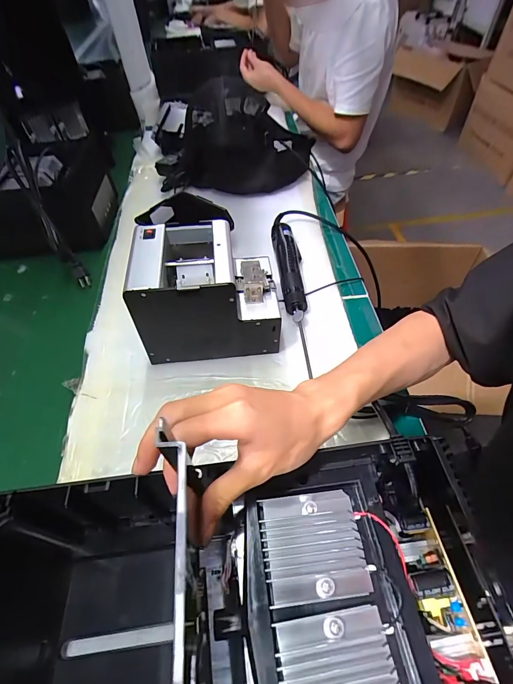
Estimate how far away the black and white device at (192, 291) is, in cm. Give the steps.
Opposite edges: (122, 291), (276, 292)
Real span ≈ 20.9 cm
Span in the image = √((276 - 122)² + (292 - 291)²) = 154 px
Focal length ≈ 340 px
Depth = focal length × real span / span in the image = 340 × 20.9 / 154 = 46.1 cm
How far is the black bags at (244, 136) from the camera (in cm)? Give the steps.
Opposite edges: (155, 166), (309, 166)
Real span ≈ 33.5 cm
Span in the image = 309 - 155 = 154 px
Depth = focal length × real span / span in the image = 340 × 33.5 / 154 = 74.0 cm
